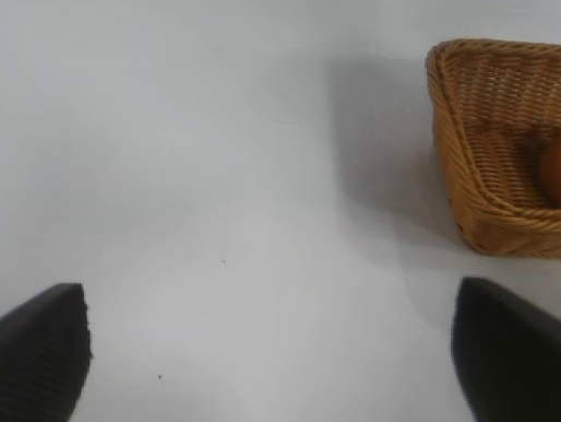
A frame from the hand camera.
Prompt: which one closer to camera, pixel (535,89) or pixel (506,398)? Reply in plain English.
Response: Weighing pixel (535,89) against pixel (506,398) for camera distance, the nearer is pixel (506,398).

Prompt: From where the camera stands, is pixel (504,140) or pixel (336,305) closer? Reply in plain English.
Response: For pixel (504,140) versus pixel (336,305), closer to the camera is pixel (336,305).

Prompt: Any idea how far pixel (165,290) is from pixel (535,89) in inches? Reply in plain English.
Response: The Euclidean distance from pixel (165,290) to pixel (535,89) measures 14.1 in.

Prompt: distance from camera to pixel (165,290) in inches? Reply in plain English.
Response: Pixel (165,290) lies at roughly 15.9 in from the camera.

